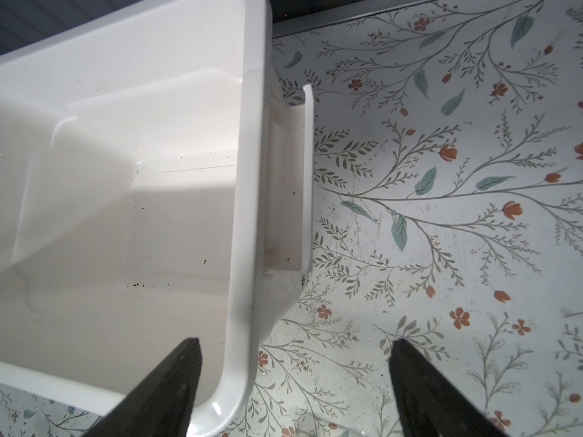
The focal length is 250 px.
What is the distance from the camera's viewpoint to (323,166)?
11.33 inches

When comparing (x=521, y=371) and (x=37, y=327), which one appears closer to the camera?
(x=521, y=371)

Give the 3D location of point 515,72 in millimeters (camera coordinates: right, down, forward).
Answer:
(222, -135, 235)

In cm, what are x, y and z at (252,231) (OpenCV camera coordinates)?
(-1.9, 0.6, 11.7)

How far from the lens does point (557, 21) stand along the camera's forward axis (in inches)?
8.98

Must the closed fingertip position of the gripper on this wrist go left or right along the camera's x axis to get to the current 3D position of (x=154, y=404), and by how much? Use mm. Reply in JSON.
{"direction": "left", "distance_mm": 35}

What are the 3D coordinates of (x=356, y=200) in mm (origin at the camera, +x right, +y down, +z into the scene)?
(72, -19, 270)

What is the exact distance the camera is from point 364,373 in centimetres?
24.7

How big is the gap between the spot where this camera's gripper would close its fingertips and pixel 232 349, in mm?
32

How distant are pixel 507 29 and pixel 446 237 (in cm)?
20.9

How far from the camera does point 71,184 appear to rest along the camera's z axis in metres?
0.308

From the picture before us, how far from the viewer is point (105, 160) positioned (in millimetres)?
342

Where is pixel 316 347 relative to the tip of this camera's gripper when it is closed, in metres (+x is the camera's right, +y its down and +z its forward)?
(0.026, 0.081, 0.170)

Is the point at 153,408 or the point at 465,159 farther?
the point at 465,159

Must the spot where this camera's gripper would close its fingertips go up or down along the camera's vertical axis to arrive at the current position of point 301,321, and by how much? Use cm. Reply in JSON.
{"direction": "down", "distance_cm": 5.8}

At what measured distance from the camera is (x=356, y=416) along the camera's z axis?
0.245m

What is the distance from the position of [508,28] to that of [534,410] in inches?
13.08

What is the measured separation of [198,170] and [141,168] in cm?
10.6

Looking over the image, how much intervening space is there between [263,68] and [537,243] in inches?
10.46

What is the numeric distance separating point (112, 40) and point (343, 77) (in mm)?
229

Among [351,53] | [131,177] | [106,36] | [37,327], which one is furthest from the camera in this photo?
[131,177]

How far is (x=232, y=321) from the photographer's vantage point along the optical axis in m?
0.114

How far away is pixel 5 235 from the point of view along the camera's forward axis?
257 mm

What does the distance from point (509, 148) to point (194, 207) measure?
360 millimetres

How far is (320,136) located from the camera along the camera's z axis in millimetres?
294

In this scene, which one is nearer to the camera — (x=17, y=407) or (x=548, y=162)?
(x=548, y=162)

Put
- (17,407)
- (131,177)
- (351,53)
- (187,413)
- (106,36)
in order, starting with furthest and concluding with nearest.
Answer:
(17,407) > (131,177) > (351,53) > (106,36) > (187,413)
